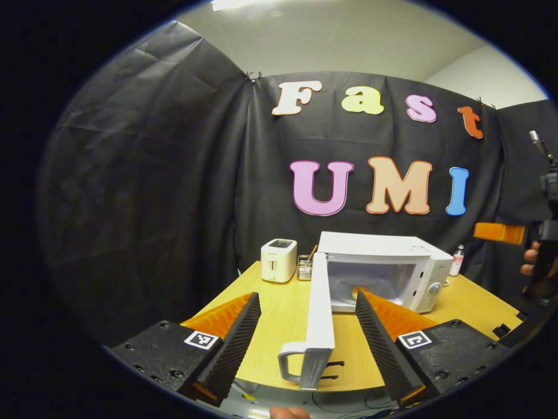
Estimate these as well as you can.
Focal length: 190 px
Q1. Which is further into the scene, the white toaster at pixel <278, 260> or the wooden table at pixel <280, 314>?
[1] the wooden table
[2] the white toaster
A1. 2

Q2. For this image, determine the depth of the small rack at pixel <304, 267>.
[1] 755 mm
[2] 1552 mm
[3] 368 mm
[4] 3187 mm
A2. 1

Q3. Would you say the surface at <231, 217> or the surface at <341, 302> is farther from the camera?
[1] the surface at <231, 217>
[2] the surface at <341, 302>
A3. 1

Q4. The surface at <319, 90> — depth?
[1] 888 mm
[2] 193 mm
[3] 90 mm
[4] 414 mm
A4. 1

